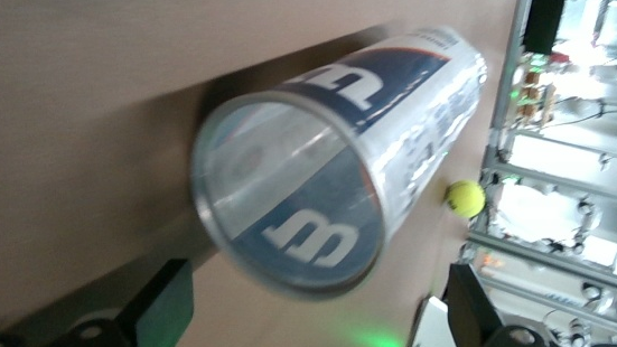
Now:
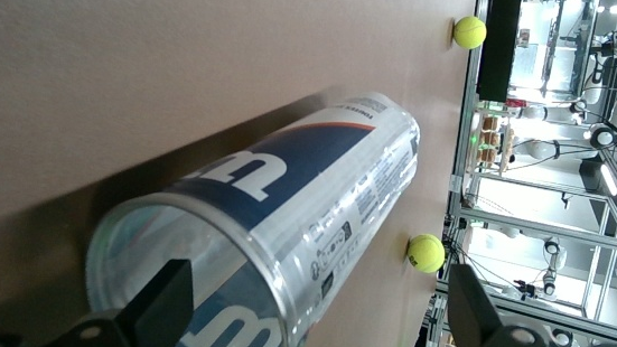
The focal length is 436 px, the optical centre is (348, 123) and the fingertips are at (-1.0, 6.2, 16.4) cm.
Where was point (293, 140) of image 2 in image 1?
[382, 60]
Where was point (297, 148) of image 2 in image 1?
[388, 67]
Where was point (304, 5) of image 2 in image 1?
out of view
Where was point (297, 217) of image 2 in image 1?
[395, 130]
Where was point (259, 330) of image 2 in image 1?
[330, 234]
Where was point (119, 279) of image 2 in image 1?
[217, 170]
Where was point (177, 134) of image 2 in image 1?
[263, 50]
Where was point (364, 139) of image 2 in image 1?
[443, 68]
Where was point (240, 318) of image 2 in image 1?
[313, 221]
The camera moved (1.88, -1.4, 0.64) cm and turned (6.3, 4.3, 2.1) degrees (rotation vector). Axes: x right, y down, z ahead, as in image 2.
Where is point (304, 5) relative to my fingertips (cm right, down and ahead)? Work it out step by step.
Same point in image 1: out of view, so can't triangulate
Depth by eye ≈ 25.7 cm
Right of the camera = (x - centre x) × depth / focal length = (304 - 348) × 25.7 / 436 = -2.6 cm
Down from the camera = (y - centre y) × depth / focal length = (5 - 123) × 25.7 / 436 = -7.0 cm
Offset = (right, down, depth) - fingertips = (-2.6, -7.0, 25.7) - (-1.0, 6.2, 16.4) = (-1.6, -13.2, 9.3) cm
If I closed now, would that point be between the fingertips? no
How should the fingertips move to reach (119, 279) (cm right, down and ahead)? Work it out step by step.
Same point in image 1: (217, 170)
Lens distortion: small
Without the rotation = (217, 170) rotated by (-6.3, -4.3, -2.1) degrees = (180, 227)
Parallax in x = 180 - 119 = 61 px
Pixels from centre = 180 - 348 = -168 px
Depth = (focal length × move right - pixels from centre × move ahead) / parallax = (436 × 1.88 - (-168) × 0.64) / 61 = (819.68 - (-107.52)) / 61 = 927.2 / 61 = 15.2 cm
Right of the camera = (x - centre x) × depth / focal length = (119 - 348) × 15.2 / 436 = -8.0 cm
Down from the camera = (y - centre y) × depth / focal length = (279 - 123) × 15.2 / 436 = 5.4 cm
Offset = (right, down, depth) - fingertips = (-8.0, 5.4, 15.2) - (-1.0, 6.2, 16.4) = (-7.0, -0.8, -1.2) cm
If I closed now, would that point be between the fingertips? no
